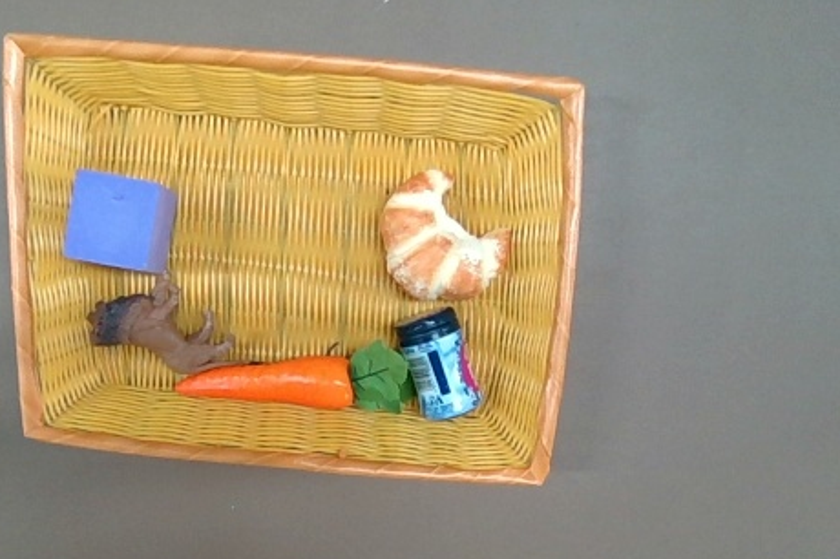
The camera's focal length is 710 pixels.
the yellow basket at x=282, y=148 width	0.391 metres
